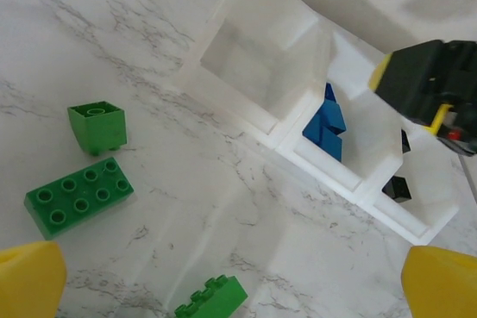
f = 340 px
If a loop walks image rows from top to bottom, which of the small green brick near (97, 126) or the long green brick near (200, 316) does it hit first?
the small green brick
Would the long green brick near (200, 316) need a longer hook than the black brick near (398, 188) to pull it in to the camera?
no
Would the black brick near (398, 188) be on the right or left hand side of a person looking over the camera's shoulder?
right
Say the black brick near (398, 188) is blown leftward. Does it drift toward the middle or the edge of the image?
the middle
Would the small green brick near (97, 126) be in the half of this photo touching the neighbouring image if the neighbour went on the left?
yes
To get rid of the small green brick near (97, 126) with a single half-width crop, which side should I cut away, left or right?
left
